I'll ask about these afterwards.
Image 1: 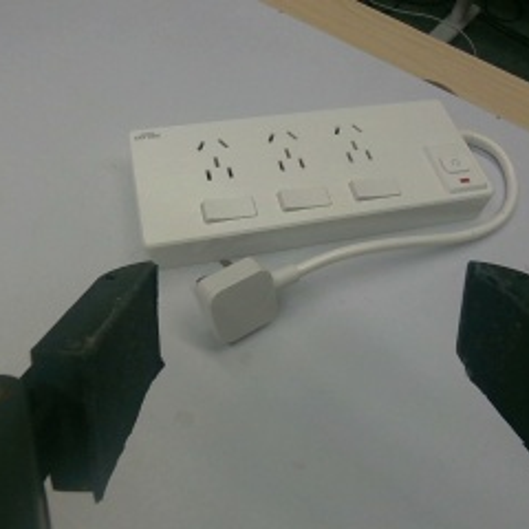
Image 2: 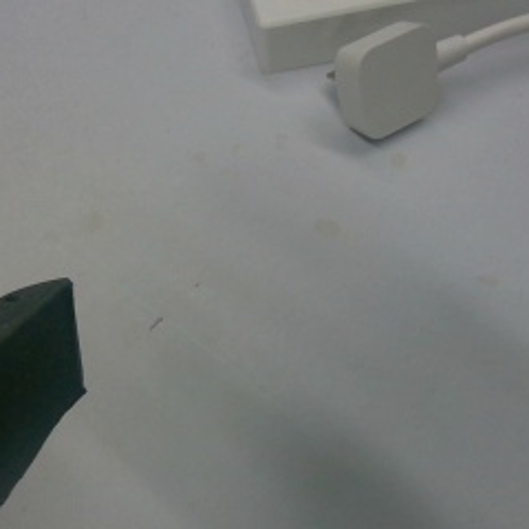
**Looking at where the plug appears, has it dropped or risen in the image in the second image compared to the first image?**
risen

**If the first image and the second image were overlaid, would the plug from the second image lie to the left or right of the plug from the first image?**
right

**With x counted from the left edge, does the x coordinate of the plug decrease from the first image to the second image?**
no

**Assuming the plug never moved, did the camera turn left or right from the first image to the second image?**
left

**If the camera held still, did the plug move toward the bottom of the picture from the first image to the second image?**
no

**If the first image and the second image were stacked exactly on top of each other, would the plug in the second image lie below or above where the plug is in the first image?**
above

